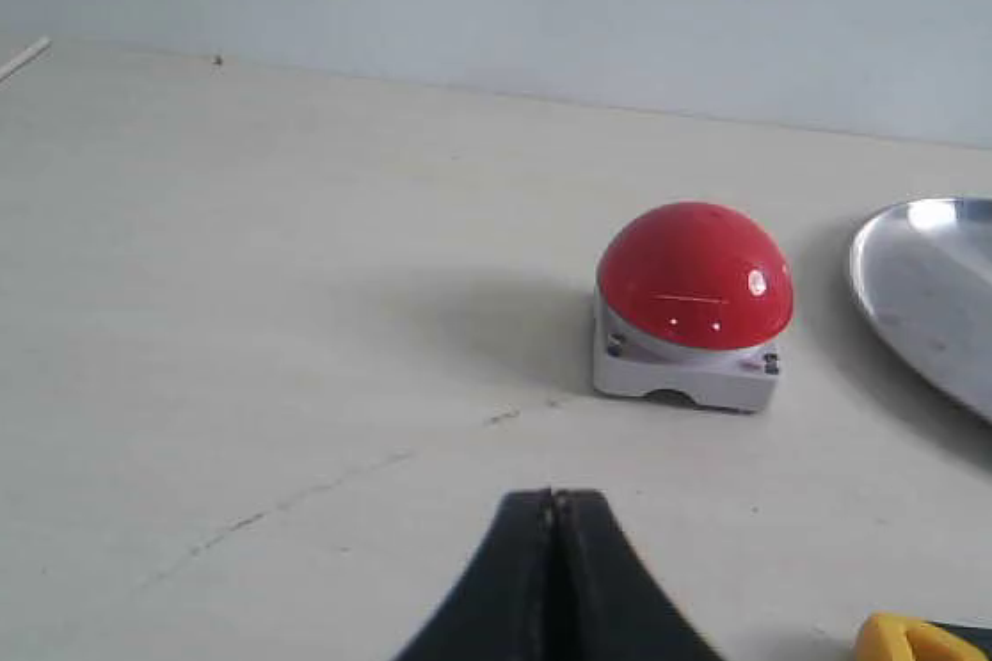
sideways offset the red button at pixel (x=694, y=278) vs gripper
Answer in inches. Answer: right 2.4 inches
Measured only along the gripper's pointing direction, how far away from the fingertips is the red button at pixel (x=694, y=278) (inches)? Answer: approximately 10.3 inches
